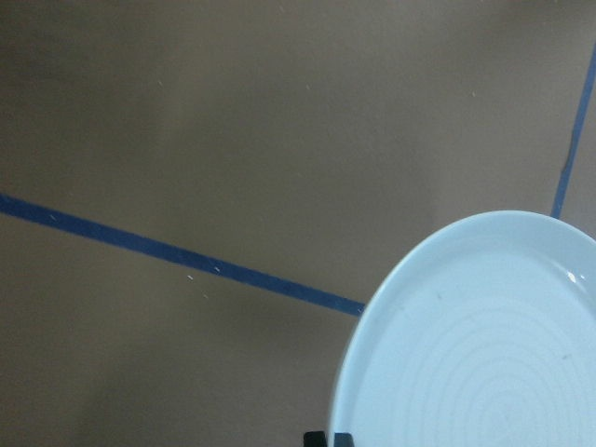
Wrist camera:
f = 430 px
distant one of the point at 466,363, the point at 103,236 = point at 103,236
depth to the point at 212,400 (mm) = 267
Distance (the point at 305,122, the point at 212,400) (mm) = 186
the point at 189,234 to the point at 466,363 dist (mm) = 166
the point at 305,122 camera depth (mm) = 285
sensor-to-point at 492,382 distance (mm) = 195
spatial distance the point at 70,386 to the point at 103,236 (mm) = 86
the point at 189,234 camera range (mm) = 262
